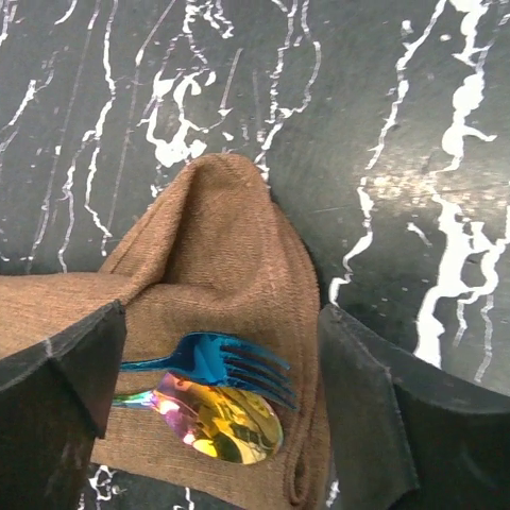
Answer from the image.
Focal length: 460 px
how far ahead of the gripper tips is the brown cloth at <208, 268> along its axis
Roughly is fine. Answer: 4cm
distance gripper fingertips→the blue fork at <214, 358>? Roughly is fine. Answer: 4cm
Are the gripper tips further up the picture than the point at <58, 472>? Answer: yep
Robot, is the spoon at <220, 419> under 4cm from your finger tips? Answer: nope
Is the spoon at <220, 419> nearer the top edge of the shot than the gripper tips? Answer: nope
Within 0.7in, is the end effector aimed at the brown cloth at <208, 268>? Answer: nope
